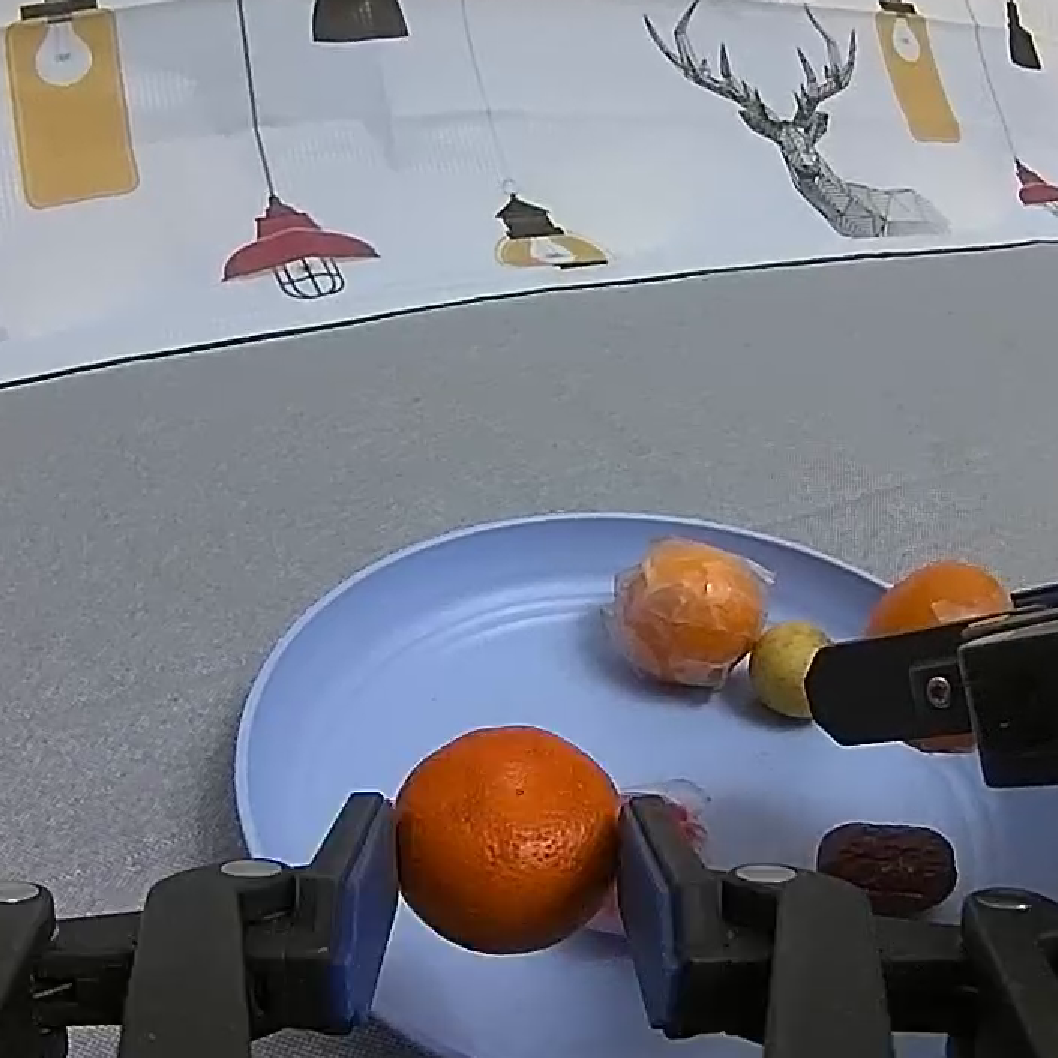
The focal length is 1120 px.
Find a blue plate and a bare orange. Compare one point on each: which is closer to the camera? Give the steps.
Blue plate: at (428, 661), depth ≈ 30.6 cm
Bare orange: at (510, 859), depth ≈ 14.8 cm
Depths: 14.8 < 30.6
Closer: bare orange
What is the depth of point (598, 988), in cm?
22.5
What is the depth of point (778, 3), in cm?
71.4
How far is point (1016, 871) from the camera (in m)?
0.243
